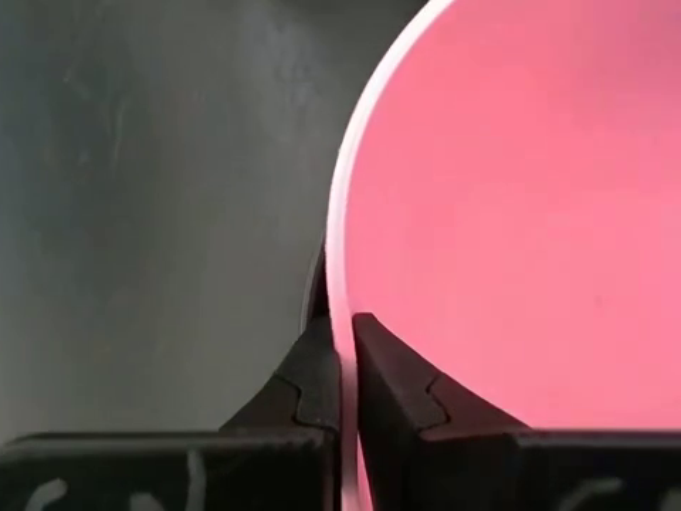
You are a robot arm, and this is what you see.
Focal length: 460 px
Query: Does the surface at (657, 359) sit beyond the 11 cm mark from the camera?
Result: yes
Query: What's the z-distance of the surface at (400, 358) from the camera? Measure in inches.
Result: 3.2 in
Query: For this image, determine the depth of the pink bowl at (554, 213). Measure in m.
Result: 0.148 m
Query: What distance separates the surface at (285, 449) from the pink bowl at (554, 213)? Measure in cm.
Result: 13.6 cm
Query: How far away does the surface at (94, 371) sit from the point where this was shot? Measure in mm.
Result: 215 mm
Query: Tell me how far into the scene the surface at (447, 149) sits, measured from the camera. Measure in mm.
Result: 131 mm
